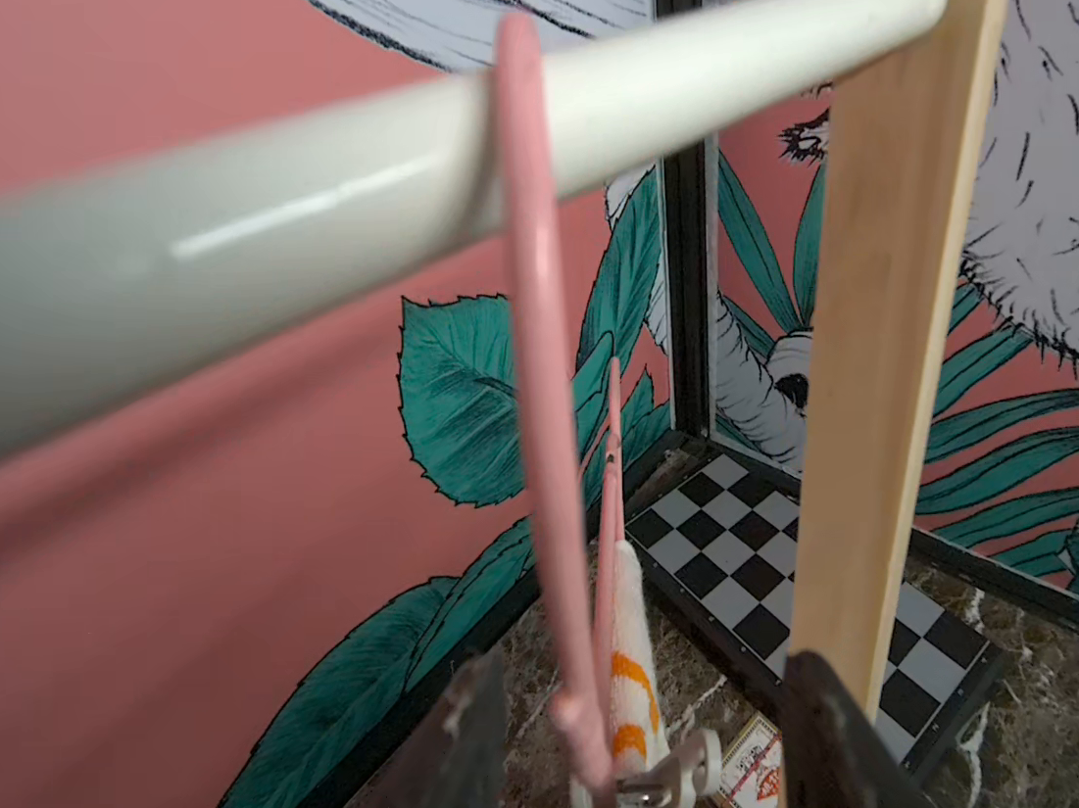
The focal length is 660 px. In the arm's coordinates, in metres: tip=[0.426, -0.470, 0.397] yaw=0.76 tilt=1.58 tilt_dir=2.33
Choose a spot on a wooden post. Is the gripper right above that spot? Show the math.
Wooden post: pixel (879, 350)
Going straight down, the gripper lands at: (633, 680)
Offset right in the image ≈ 0.057 m
Offset up in the image ≈ 0.066 m
Image right, in the arm's axes = (cos(yaw), sin(yaw)) = (cos(0.76), sin(0.76)) = (0.725, 0.689)
Image up, in the arm's axes = (-sin(yaw), cos(yaw)) = (-0.689, 0.725)
Move = offset right · image right + offset up · image up = 0.057 · (0.725, 0.689) + 0.066 · (-0.689, 0.725) = (-0.004, 0.087) m
New position = tip + move = (0.426, -0.470) + (-0.004, 0.087) = (0.422, -0.383) m
Length of the move = √((-0.004)² + 0.087²) = 0.087 m
Lined up (within 0.02 m)? 0.087 ≥ 0.02, so no
